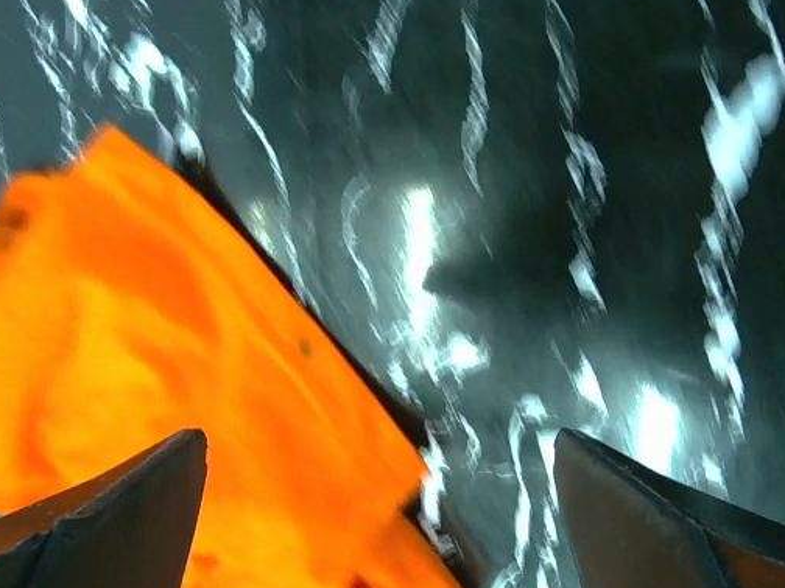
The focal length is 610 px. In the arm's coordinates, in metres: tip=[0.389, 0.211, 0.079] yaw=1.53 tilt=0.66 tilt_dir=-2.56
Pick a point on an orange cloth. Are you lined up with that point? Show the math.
Orange cloth: at (103, 324)
Going straight down, the gripper lands at: (461, 358)
Error right in the image ≈ -0.122 m
Error up in the image ≈ 0.008 m
Image right, in the arm's axes = (cos(yaw), sin(yaw)) = (cos(1.53), sin(1.53)) = (0.041, 0.999)
Image up, in the arm's axes = (-sin(yaw), cos(yaw)) = (-0.999, 0.041)
Move = error right · image right + error up · image up = -0.122 · (0.041, 0.999) + 0.008 · (-0.999, 0.041) = (-0.013, -0.122) m
Target = tip + move = (0.389, 0.211) + (-0.013, -0.122) = (0.376, 0.089) m
Length of the move = √((-0.013)² + (-0.122)²) = 0.123 m
Lined up (within 0.02 m)? 0.123 ≥ 0.02, so no
